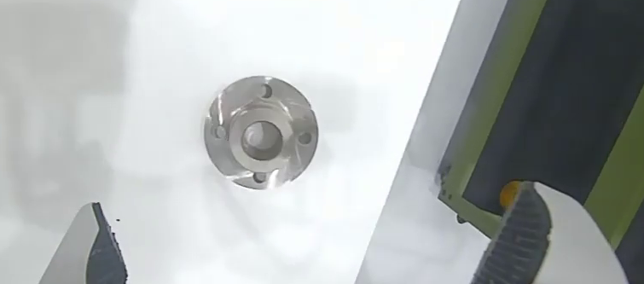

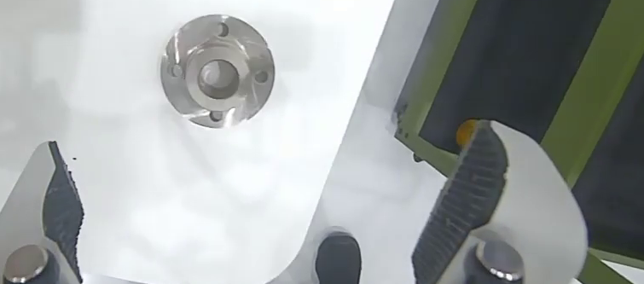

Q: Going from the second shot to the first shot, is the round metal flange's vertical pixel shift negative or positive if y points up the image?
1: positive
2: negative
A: 2
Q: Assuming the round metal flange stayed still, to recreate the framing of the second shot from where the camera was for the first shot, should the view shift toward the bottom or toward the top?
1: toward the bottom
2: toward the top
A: 1
